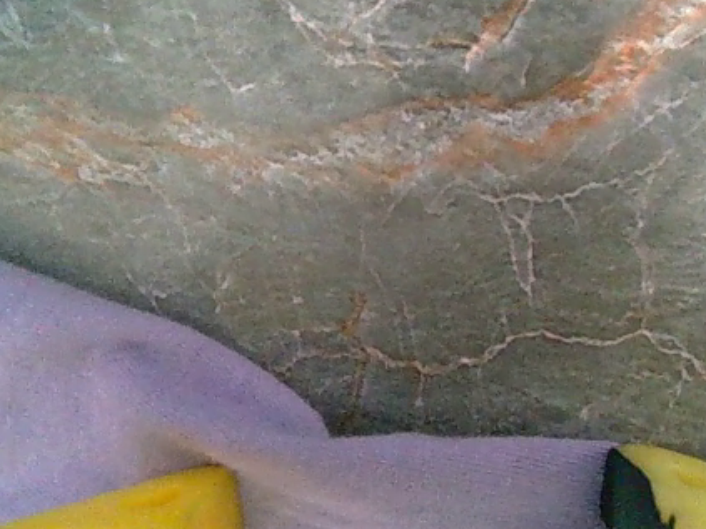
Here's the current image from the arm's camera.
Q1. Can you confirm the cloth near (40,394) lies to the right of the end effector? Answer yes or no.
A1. no

